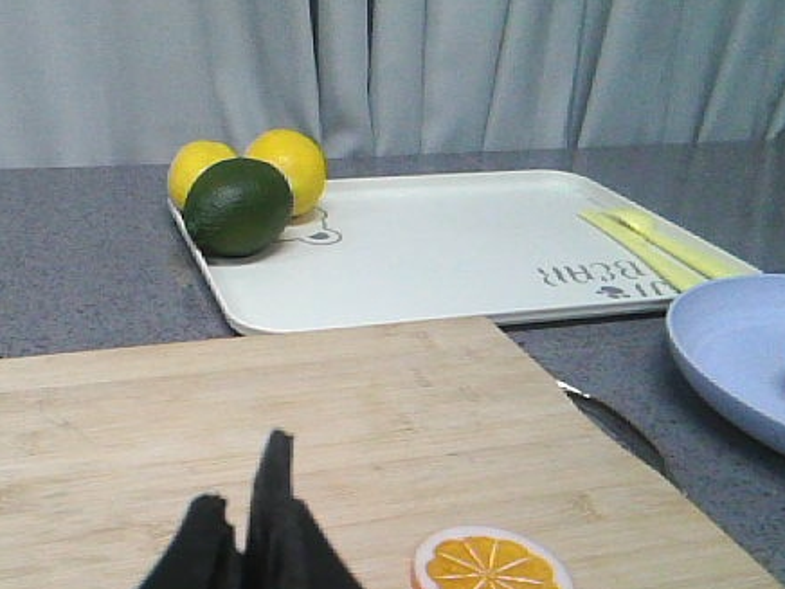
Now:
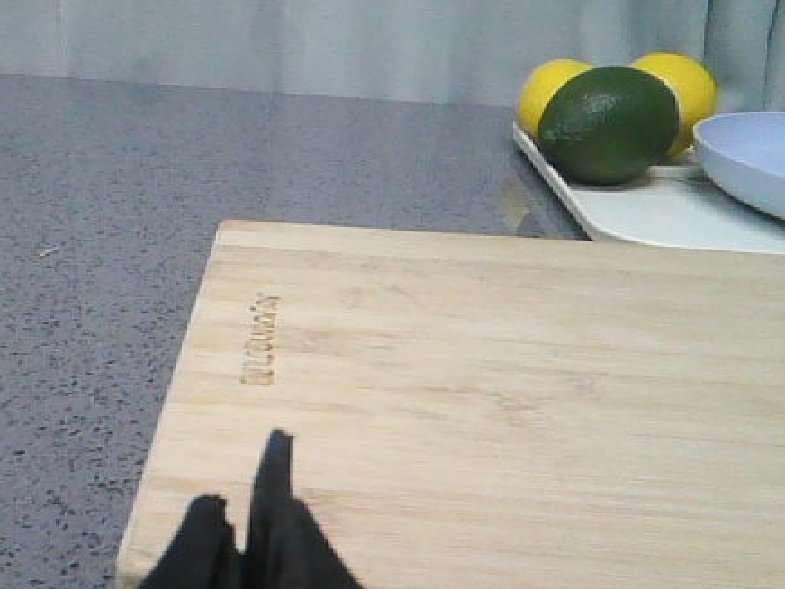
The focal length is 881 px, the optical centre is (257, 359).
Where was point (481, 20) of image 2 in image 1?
[130, 92]
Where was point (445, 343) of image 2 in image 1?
[108, 477]
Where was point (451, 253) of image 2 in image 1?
[113, 372]
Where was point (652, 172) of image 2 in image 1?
[284, 234]
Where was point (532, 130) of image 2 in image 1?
[181, 210]
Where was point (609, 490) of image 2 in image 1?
out of view
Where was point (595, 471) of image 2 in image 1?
hidden
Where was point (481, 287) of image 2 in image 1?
[137, 408]
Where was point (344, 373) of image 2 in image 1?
[25, 531]
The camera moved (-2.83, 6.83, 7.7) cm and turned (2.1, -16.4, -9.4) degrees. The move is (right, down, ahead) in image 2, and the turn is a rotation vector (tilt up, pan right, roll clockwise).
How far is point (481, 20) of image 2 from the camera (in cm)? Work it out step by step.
Same point in image 1: (130, 92)
Lens distortion: small
Without the rotation = (130, 92) rotated by (-2.1, 16.4, 9.4) degrees = (426, 129)
Parallax in y = 129 - 20 = 109 px
Pixels from centre = 129 - 359 = -230 px
Depth = (focal length · move down - pixels from centre · move ahead) / parallax = (881 · 6.83 - (-230) · 7.7) / 109 = (6017.23 - (-1771)) / 109 = 7788.23 / 109 = 71.5 cm
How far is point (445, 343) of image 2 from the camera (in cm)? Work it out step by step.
Same point in image 1: (108, 477)
Lens distortion: small
Without the rotation = (108, 477) rotated by (-2.1, 16.4, 9.4) degrees = (341, 504)
Parallax in y = 504 - 343 = 161 px
Pixels from centre = 504 - 359 = 145 px
Depth = (focal length · move down - pixels from centre · move ahead) / parallax = (881 · 6.83 - 145 · 7.7) / 161 = (6017.23 - 1116.5) / 161 = 4900.73 / 161 = 30.4 cm
